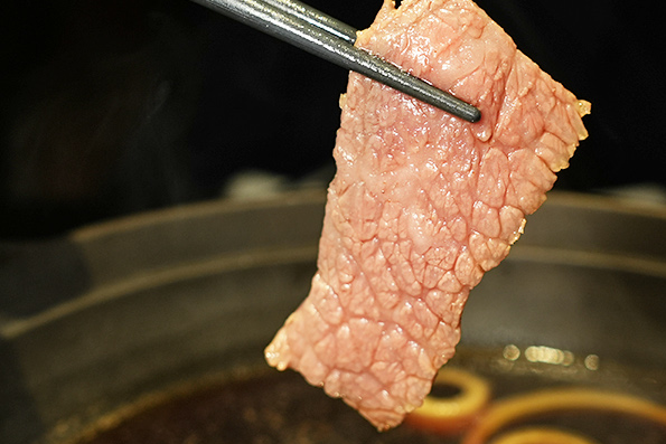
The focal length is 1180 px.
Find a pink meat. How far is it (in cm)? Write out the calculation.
Position in the image: (423, 202)
Endpoints: (349, 404), (490, 20)
Span in the image = √((490 − 349)² + (404 − 20)²) = 409 px
Actual span ≈ 8.4 cm
Distance = focal length × actual span / span in the image = 1180 × 8.4 / 409 = 24.2 cm
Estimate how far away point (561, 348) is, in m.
0.342
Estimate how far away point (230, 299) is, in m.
0.322
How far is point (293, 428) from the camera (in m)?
0.307
